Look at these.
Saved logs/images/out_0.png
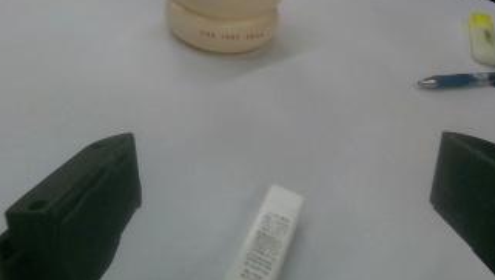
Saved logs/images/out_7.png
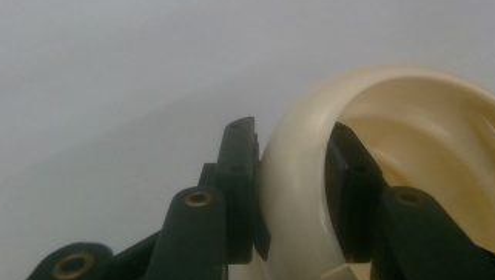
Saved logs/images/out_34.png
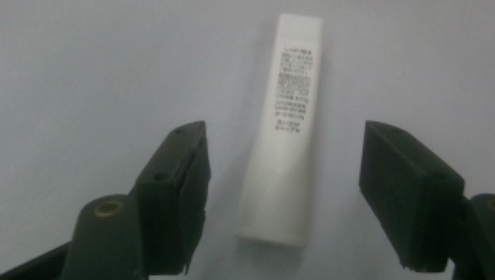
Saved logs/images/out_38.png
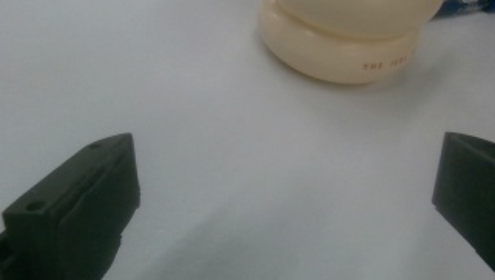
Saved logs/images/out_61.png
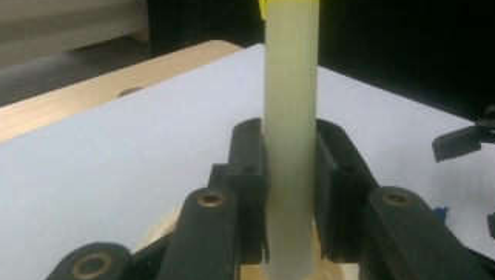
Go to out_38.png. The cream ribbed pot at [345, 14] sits 0.161 meters from the camera.
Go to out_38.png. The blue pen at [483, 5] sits 0.276 meters from the camera.
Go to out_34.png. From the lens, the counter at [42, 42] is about 0.158 meters away.
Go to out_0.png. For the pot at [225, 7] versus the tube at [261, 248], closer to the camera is the tube.
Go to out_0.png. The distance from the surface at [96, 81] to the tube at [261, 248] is 0.171 meters.
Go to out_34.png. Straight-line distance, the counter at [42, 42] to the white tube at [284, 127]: 0.122 meters.
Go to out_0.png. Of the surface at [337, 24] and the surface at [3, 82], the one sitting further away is the surface at [337, 24].
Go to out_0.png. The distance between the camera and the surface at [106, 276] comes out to 0.151 meters.
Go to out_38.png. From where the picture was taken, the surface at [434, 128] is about 0.188 meters away.
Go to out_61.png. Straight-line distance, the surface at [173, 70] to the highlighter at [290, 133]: 0.471 meters.
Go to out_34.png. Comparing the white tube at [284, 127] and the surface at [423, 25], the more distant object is the surface at [423, 25].
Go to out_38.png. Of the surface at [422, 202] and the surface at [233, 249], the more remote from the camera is the surface at [422, 202].
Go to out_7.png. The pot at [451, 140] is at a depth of 0.116 meters.
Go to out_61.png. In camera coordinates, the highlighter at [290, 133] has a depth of 0.089 meters.
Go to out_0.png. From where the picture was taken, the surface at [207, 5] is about 0.249 meters away.
